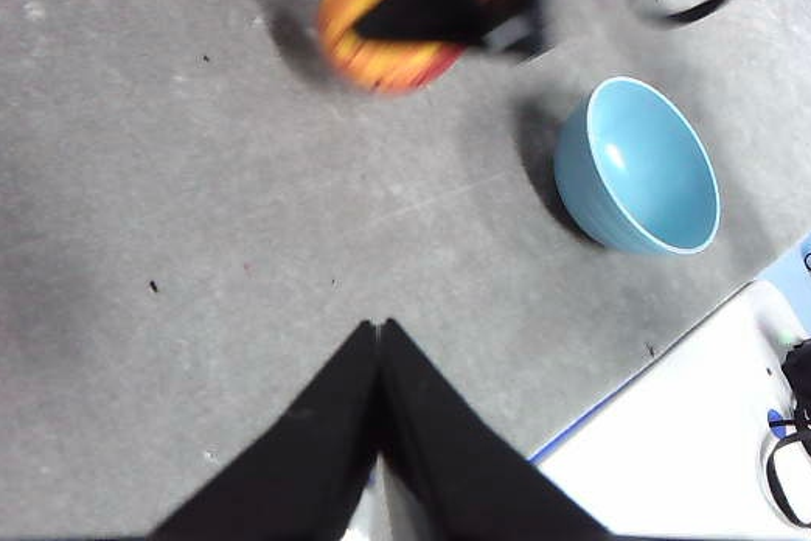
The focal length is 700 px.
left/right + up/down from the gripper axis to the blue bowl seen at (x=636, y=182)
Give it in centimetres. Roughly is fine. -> 18 centimeters right / 12 centimeters down
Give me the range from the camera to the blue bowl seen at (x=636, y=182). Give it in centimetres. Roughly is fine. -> 51 centimeters
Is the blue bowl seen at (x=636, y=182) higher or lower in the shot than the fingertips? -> higher
